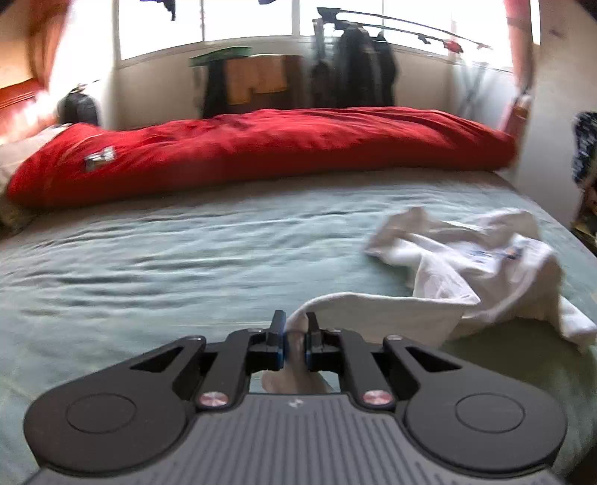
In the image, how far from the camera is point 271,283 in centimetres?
38.5

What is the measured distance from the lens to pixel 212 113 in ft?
5.121

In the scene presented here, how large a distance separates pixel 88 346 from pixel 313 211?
45.8 cm

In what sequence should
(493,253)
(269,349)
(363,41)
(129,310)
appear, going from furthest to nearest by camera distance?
1. (363,41)
2. (493,253)
3. (129,310)
4. (269,349)

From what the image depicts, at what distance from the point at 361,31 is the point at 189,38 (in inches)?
56.87

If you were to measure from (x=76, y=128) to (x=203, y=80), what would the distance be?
99.1 centimetres

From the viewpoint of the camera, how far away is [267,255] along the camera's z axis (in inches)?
17.18

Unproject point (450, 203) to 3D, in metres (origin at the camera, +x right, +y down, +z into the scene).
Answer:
(0.362, -0.114, 0.572)

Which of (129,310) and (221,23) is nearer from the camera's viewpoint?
(129,310)

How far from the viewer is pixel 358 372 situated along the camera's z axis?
0.231 ft

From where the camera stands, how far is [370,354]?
82 millimetres

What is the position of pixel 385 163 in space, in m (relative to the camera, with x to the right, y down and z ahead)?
(0.246, -0.242, 0.709)

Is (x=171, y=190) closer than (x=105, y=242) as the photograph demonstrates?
No

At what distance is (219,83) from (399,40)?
168.1 centimetres

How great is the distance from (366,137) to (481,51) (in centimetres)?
213.1

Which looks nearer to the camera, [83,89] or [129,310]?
[129,310]

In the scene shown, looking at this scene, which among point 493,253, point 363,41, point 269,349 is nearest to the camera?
point 269,349

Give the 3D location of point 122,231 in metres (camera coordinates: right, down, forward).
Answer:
(-0.365, -0.042, 0.504)

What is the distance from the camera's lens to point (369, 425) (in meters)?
0.051

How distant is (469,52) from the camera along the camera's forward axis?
65.11 inches

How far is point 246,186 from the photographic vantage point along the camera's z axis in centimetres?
64.6

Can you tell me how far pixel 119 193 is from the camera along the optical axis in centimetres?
61.2

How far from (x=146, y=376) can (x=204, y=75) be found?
1.961 m
